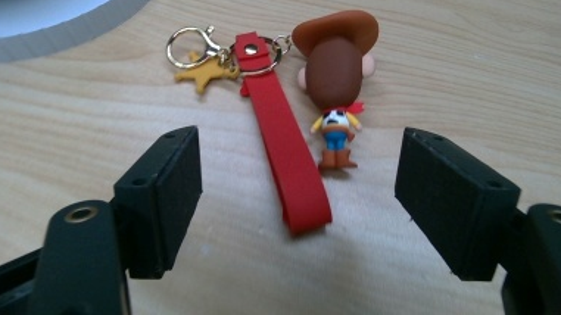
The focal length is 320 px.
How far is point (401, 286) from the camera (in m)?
0.12
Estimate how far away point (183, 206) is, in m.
0.08
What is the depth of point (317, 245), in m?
0.12
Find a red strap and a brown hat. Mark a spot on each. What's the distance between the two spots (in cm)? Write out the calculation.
Red strap: at (307, 215), depth: about 12.0 cm
Brown hat: at (352, 24), depth: about 14.0 cm
Difference across the image: about 8.2 cm
Depth difference = 14.0 - 12.0 = 2.0 cm
Distance = sqrt(difference across the image^2 + depth difference^2) = sqrt(8.2^2 + 2.0^2) = 8.4 cm
